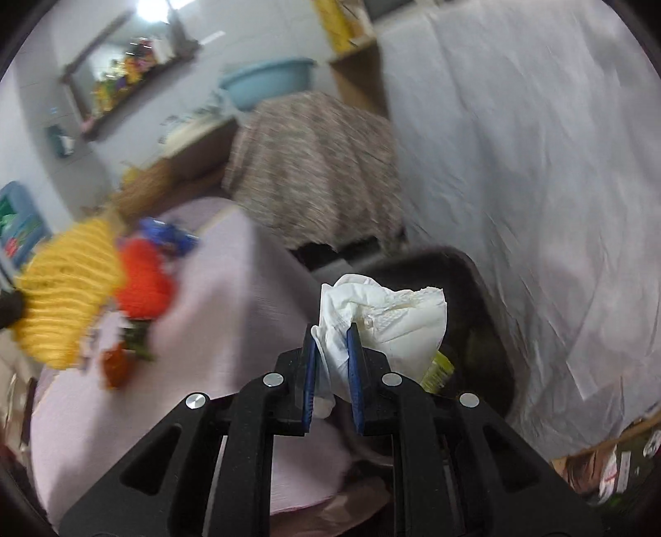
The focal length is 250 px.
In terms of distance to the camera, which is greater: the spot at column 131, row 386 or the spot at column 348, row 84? The spot at column 348, row 84
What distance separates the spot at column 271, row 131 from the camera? ~0.666 m
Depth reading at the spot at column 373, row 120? ~0.751 m
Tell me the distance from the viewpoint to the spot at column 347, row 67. ~0.910 m
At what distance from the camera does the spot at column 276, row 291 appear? ~0.256 m
